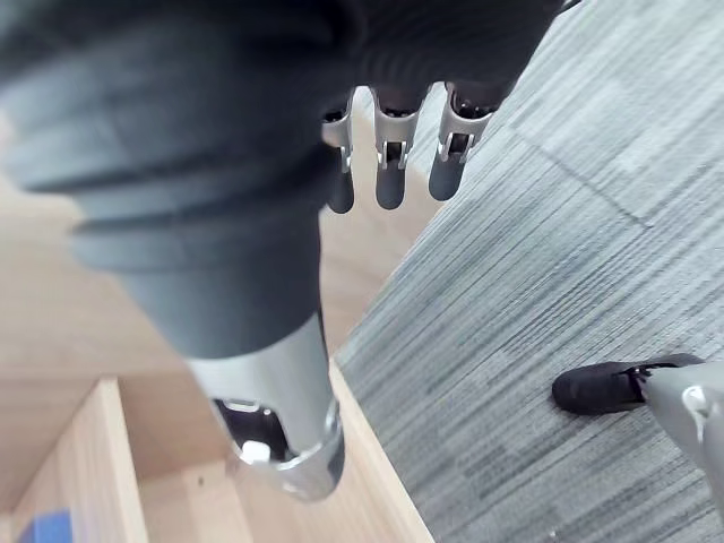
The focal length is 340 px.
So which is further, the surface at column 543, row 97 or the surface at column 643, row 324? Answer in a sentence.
I think the surface at column 543, row 97.
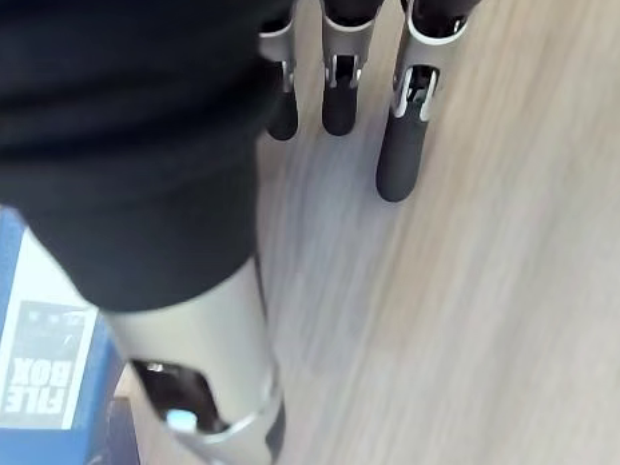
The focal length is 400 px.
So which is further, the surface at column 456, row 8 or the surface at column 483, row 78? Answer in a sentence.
I think the surface at column 483, row 78.
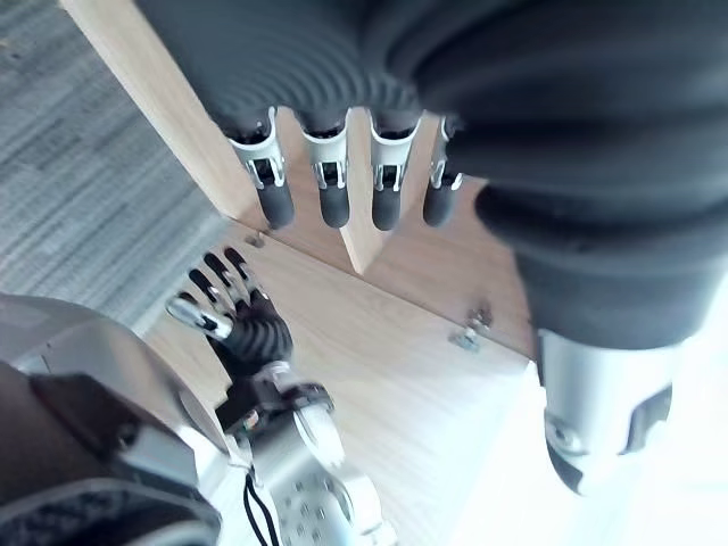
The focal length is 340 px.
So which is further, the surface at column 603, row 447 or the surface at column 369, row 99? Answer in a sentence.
I think the surface at column 603, row 447.
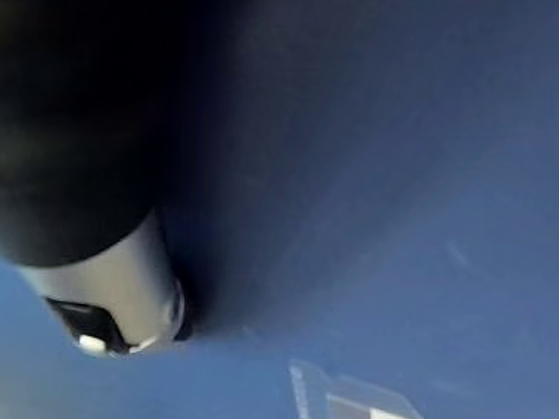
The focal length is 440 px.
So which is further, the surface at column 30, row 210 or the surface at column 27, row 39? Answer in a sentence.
I think the surface at column 30, row 210.
